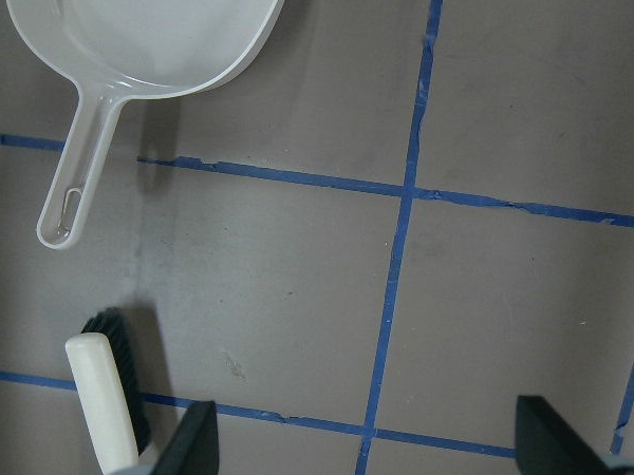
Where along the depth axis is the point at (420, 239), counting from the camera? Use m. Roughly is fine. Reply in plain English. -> The point at (420, 239) has a depth from the camera of 0.45m.
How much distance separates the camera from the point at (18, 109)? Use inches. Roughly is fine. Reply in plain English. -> From the viewpoint of this photo, the point at (18, 109) is 18in away.
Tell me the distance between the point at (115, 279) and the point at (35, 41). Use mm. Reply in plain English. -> From the point at (115, 279) to the point at (35, 41) it is 217mm.
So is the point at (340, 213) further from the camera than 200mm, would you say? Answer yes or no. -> Yes
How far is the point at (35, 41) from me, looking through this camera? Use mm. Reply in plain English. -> Relative to the camera, the point at (35, 41) sits at a depth of 392mm.
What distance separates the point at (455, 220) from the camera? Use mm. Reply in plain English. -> The camera is separated from the point at (455, 220) by 443mm.
